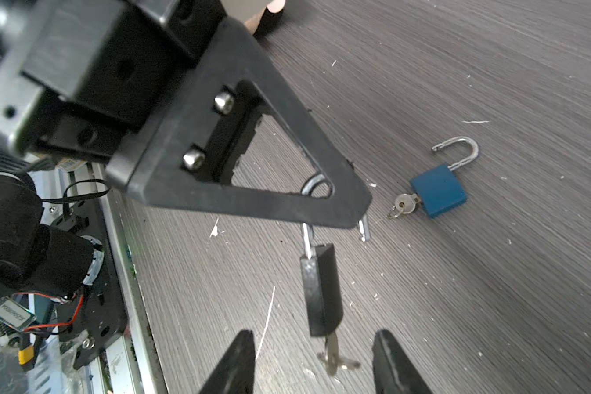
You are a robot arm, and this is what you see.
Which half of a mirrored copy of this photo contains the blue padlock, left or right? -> left
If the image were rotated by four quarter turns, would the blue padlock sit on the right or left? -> right
